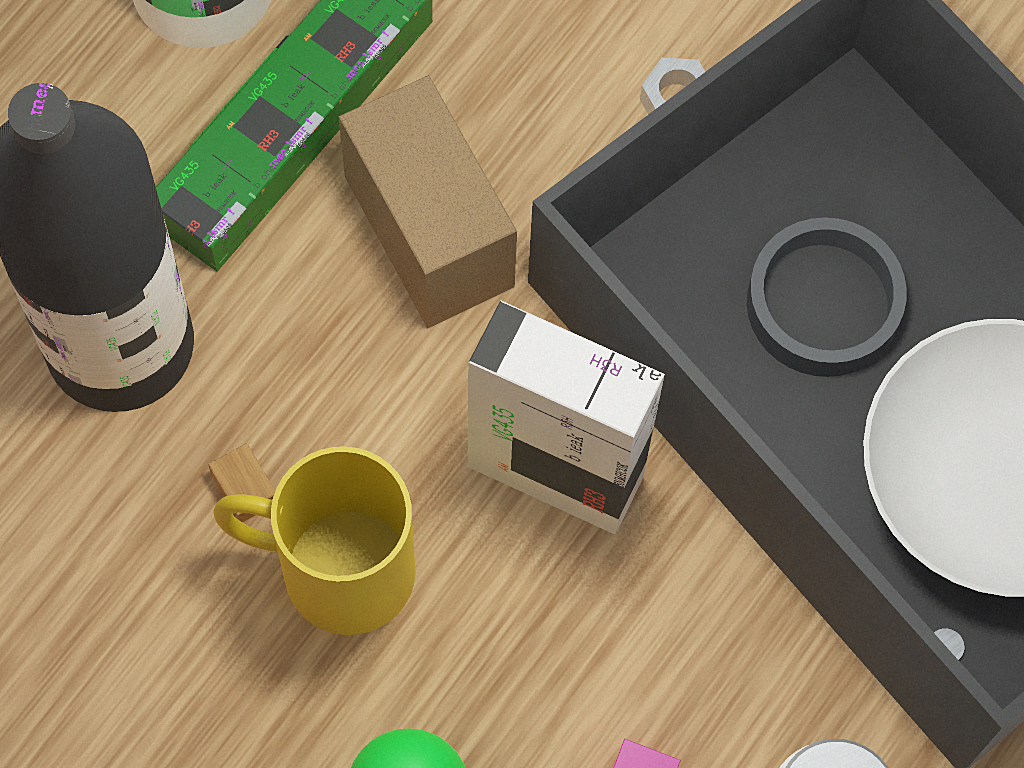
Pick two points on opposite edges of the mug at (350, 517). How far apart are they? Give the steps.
Actual size ≈ 8.5 cm
Edge pixels: (284, 579), (397, 474)
Size in the image = √((397 − 284)² + (579 − 474)²) = 154 px
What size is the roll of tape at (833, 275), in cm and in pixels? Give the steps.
Actual size ≈ 9.5 cm
Edge pixels: (796, 370), (855, 223)
Size in the image = √((855 − 796)² + (370 − 223)²) = 158 px
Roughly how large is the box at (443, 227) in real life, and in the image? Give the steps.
Actual size ≈ 13.5 cm
Edge pixels: (374, 100), (483, 300)
Size in the image = √((483 − 374)² + (300 − 100)²) = 228 px
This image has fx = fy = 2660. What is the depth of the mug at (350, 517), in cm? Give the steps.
Depth = focal length × actual size / size in the image = 2660 × 8.5 / 154 = 146.8 cm
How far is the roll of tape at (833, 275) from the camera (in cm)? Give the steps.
Depth = focal length × actual size / size in the image = 2660 × 9.5 / 158 = 159.9 cm
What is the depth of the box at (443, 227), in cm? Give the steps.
Depth = focal length × actual size / size in the image = 2660 × 13.5 / 228 = 157.5 cm
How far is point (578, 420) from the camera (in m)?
1.38
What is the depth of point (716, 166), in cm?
160.4
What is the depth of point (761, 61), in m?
1.53
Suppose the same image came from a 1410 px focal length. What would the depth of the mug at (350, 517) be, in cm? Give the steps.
Depth = focal length × actual size / size in the image = 1410 × 8.5 / 154 = 77.8 cm
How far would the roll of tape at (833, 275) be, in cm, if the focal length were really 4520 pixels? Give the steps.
Depth = focal length × actual size / size in the image = 4520 × 9.5 / 158 = 271.8 cm
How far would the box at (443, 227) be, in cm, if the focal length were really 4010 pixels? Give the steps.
Depth = focal length × actual size / size in the image = 4010 × 13.5 / 228 = 237.4 cm
